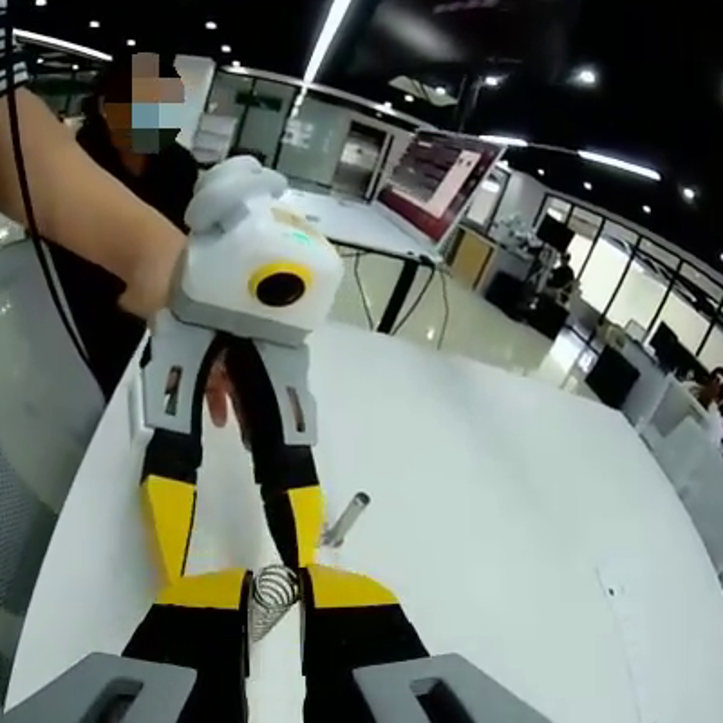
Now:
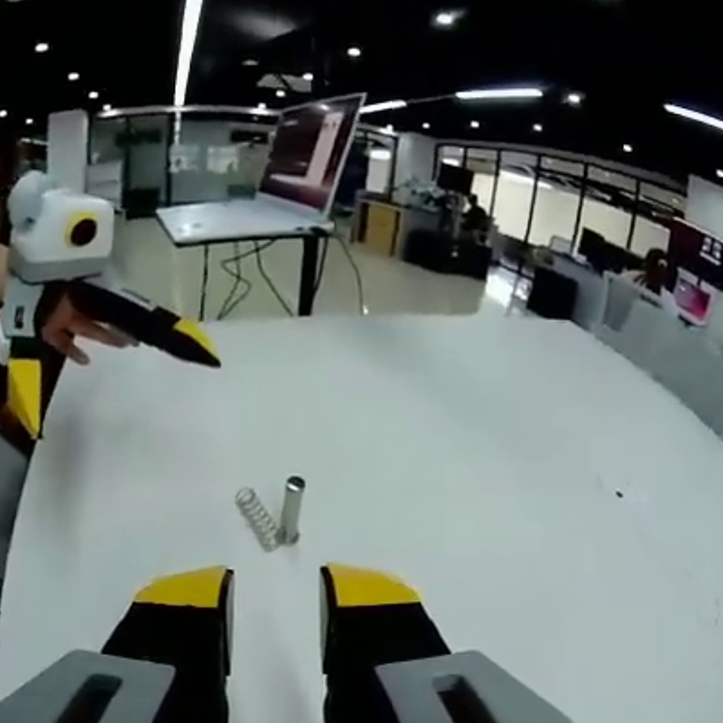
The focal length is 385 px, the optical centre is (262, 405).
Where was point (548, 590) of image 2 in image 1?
[526, 658]
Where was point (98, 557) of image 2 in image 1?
hidden
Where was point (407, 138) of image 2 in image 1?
[519, 177]
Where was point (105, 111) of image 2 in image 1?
[233, 66]
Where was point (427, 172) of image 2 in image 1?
[529, 218]
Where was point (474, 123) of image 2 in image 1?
[587, 185]
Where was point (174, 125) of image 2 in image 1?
[296, 98]
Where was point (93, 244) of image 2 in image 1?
moved
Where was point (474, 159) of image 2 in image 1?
[577, 219]
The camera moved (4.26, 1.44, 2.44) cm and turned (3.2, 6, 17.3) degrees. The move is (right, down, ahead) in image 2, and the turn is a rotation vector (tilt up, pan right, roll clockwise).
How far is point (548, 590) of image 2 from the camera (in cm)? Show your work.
Same point in image 1: (526, 658)
Lens distortion: too large to triangulate
Depth: about 21.1 cm
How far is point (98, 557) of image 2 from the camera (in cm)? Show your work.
Same point in image 1: hidden, so can't triangulate
Depth: about 23.9 cm
